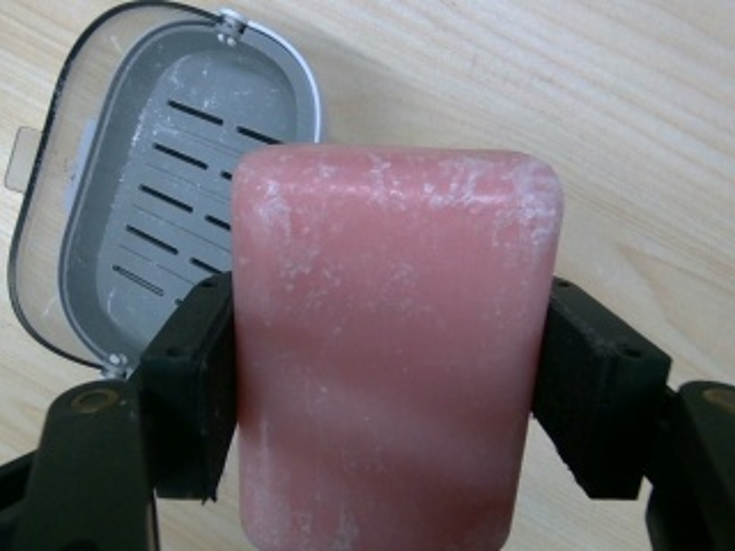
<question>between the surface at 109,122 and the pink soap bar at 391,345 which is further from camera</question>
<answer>The surface at 109,122.</answer>
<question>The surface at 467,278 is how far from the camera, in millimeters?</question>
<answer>68 millimetres.</answer>
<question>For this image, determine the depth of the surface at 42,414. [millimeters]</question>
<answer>225 millimetres.</answer>
